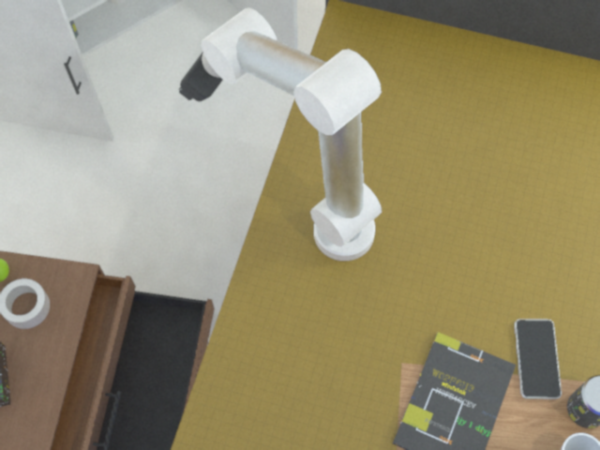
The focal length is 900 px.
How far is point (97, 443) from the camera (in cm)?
207.6
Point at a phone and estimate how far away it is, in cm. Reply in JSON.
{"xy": [537, 359], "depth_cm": 171.4}
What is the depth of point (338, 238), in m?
1.715
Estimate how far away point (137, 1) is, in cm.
308.3
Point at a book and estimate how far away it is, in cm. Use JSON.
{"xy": [455, 398], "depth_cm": 168.0}
